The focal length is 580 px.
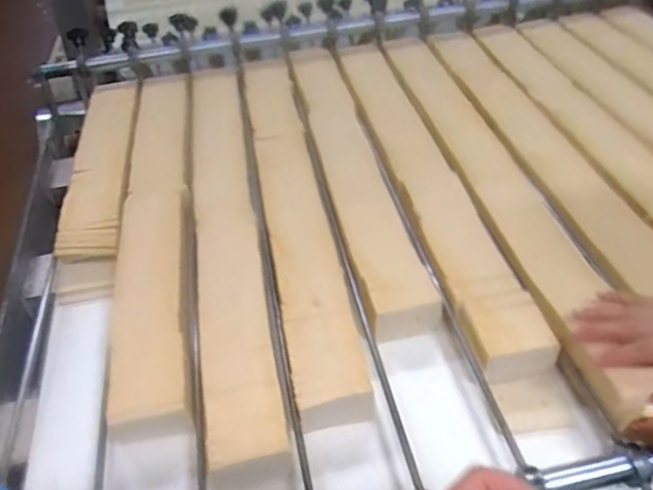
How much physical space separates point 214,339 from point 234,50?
0.64 metres

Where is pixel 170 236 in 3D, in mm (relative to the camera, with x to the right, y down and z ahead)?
(-200, -11, 738)

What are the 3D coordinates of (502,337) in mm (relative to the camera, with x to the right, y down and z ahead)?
(182, 95, 595)

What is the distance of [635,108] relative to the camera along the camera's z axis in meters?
0.85

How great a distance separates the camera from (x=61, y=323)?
711mm

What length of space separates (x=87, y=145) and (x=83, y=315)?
0.29 meters

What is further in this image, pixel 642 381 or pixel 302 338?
pixel 302 338

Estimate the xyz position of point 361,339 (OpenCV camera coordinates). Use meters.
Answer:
(0.038, 0.102, 0.617)

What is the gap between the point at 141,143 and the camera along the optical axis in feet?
2.84

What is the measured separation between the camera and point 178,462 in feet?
1.86

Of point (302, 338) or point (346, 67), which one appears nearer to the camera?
point (302, 338)

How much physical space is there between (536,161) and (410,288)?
29.8 centimetres

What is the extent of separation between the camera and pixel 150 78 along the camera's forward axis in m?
1.02

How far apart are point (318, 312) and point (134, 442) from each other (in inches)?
9.04

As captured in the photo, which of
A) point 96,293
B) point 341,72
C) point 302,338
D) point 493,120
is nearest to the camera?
point 302,338

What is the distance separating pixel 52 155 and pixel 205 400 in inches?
22.73

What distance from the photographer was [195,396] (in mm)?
567

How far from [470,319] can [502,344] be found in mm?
42

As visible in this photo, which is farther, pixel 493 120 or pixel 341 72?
pixel 341 72

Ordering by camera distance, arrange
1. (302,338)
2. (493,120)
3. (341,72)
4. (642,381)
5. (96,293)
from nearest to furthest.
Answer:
(642,381) → (302,338) → (96,293) → (493,120) → (341,72)

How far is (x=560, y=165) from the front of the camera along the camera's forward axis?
791 millimetres

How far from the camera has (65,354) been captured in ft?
2.20

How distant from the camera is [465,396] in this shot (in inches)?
23.70
